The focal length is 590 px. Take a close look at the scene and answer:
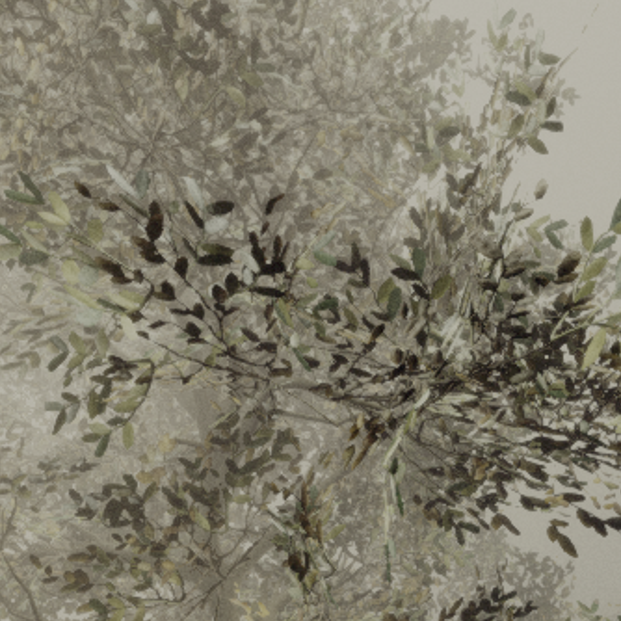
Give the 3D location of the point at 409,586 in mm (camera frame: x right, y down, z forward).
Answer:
(1430, 3959, 8081)

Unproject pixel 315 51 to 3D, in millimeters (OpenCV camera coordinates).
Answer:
(55, -2187, 5356)

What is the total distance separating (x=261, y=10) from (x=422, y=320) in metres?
3.65

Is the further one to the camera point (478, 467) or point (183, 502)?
point (183, 502)

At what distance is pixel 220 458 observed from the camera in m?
7.73

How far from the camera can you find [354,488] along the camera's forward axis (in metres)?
8.60

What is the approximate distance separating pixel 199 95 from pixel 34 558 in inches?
153

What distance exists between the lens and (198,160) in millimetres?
6522

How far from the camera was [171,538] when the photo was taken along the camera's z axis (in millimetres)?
4836

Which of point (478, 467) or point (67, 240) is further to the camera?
point (67, 240)

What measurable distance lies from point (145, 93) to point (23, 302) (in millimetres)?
2403

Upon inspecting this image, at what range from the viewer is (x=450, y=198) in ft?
16.3

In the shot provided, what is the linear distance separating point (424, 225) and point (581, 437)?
205cm

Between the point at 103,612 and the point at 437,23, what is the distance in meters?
8.28

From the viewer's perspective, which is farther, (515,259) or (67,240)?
(67,240)

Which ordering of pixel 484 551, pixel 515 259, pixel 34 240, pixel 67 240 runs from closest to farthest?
pixel 515 259 → pixel 34 240 → pixel 67 240 → pixel 484 551

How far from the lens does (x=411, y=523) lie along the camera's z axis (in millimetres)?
8984

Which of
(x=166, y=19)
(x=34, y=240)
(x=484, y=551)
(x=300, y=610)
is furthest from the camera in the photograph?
(x=484, y=551)

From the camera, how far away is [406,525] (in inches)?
334

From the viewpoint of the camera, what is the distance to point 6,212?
4.60 m

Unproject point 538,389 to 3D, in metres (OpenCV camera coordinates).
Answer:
(1.26, 0.45, 3.19)

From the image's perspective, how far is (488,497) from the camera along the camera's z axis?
4674 millimetres

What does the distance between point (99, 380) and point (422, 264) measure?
200cm
